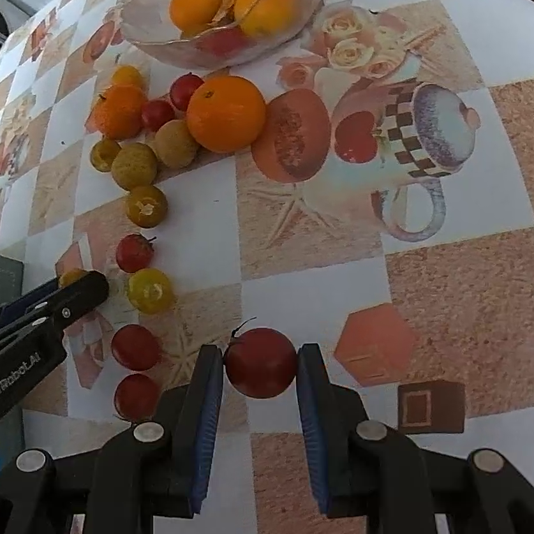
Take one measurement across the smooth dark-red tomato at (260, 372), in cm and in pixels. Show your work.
Physical size ~ 2.3 cm
Edge pixels: (260, 327), (260, 399)
Apparent size = 399 - 327 = 72 px
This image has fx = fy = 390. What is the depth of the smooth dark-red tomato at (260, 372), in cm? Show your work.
Distance from the camera = focal length * physical size / apparent size = 390 * 2.3 / 72 = 12.5 cm
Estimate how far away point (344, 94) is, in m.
0.17
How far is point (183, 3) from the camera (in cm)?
20.2
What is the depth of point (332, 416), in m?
0.08
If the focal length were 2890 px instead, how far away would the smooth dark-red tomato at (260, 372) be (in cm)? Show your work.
Distance from the camera = focal length * physical size / apparent size = 2890 * 2.3 / 72 = 92.3 cm
